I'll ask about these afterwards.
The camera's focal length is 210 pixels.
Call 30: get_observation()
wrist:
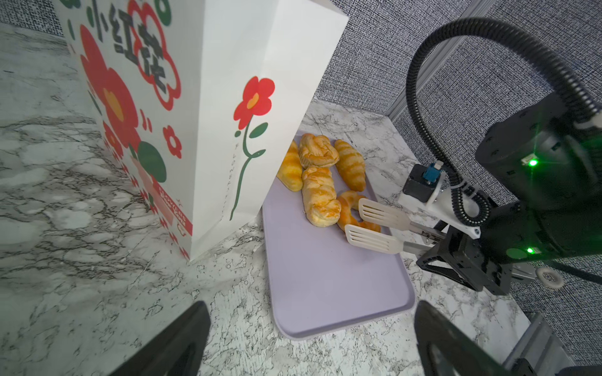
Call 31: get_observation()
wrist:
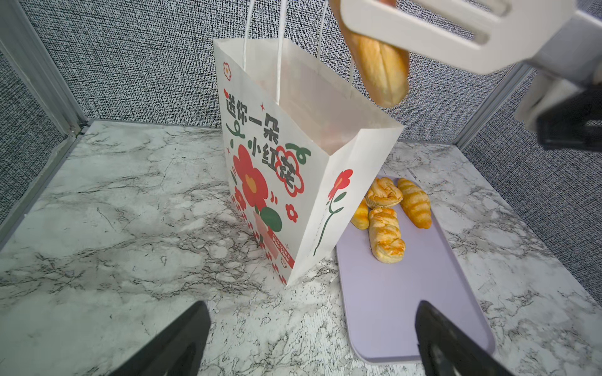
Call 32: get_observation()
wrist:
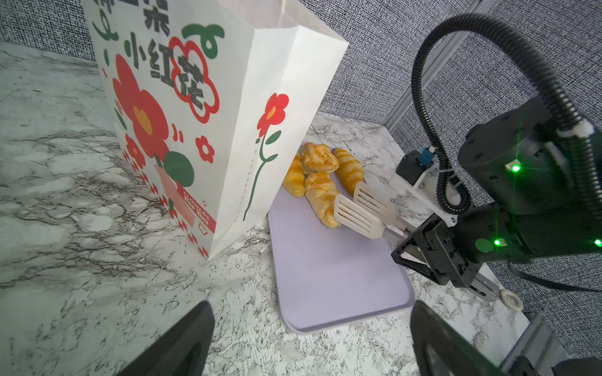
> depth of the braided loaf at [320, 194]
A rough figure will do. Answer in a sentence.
The distance between the camera and the braided loaf at [320, 194] comes out to 15 in.
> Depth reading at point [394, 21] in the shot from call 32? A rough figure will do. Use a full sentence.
The distance between the lens and point [394, 21] in the shot from call 32 is 24 in.
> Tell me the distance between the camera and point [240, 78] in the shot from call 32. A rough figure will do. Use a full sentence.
The z-distance from the camera to point [240, 78] in the shot from call 32 is 5 in.
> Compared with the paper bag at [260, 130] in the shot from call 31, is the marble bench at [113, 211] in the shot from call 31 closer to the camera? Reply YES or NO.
NO
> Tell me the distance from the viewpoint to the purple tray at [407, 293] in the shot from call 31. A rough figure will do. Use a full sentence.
The purple tray at [407, 293] in the shot from call 31 appears at a camera distance of 15 in.
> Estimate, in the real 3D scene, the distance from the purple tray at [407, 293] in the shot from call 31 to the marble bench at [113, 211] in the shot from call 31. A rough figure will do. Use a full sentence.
Taking depth into account, the purple tray at [407, 293] in the shot from call 31 and the marble bench at [113, 211] in the shot from call 31 are 21 in apart.
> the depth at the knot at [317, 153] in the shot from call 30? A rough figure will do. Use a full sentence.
The knot at [317, 153] in the shot from call 30 sits 17 in from the camera.
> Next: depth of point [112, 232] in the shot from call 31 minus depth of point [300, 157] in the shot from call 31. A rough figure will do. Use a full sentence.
The range offset of point [112, 232] in the shot from call 31 beyond point [300, 157] in the shot from call 31 is 6 in.
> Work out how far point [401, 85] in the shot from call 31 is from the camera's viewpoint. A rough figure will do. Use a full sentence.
The picture puts point [401, 85] in the shot from call 31 at a depth of 5 in.
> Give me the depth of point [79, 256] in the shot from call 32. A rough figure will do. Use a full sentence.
The camera is separated from point [79, 256] in the shot from call 32 by 9 in.
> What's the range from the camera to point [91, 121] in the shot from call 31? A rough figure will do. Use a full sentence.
The z-distance from the camera to point [91, 121] in the shot from call 31 is 20 in.
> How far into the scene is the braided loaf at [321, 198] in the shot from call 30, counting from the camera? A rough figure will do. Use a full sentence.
The braided loaf at [321, 198] in the shot from call 30 sits 14 in from the camera.
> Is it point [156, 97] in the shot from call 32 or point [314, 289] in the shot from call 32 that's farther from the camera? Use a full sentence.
Of point [156, 97] in the shot from call 32 and point [314, 289] in the shot from call 32, the camera is farther from point [314, 289] in the shot from call 32.
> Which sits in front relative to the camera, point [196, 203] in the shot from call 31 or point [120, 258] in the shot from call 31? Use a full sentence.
Of the two, point [196, 203] in the shot from call 31 and point [120, 258] in the shot from call 31, the one nearest the camera is point [120, 258] in the shot from call 31.
